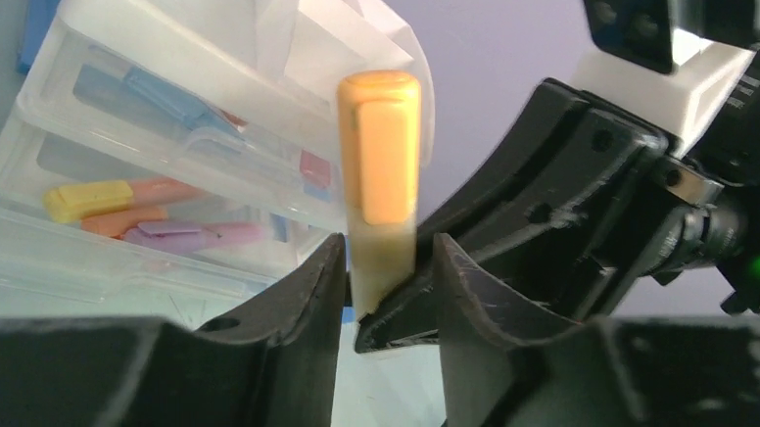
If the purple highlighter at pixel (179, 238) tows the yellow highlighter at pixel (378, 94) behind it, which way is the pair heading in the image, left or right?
Left.
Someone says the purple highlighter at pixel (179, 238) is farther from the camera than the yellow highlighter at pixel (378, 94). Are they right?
Yes.
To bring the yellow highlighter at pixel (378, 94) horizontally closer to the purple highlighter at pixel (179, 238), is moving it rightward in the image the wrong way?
Yes.
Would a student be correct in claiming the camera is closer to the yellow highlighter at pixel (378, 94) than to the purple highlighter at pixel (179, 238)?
Yes.
